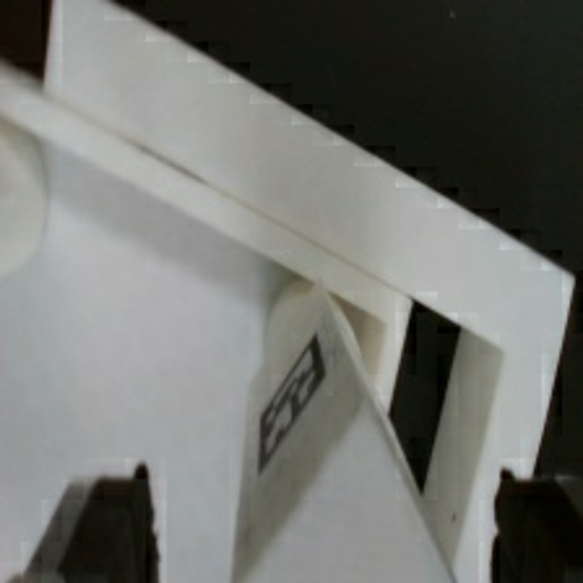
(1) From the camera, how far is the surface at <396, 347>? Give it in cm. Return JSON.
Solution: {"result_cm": 13.3}
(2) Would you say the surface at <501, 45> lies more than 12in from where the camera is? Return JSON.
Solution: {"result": false}
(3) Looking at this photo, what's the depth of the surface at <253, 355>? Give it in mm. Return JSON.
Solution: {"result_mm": 158}
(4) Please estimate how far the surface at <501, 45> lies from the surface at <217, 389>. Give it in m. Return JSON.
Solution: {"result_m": 0.131}
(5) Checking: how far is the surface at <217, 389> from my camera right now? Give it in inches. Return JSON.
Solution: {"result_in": 6.2}
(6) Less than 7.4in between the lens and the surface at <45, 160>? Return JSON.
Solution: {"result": true}
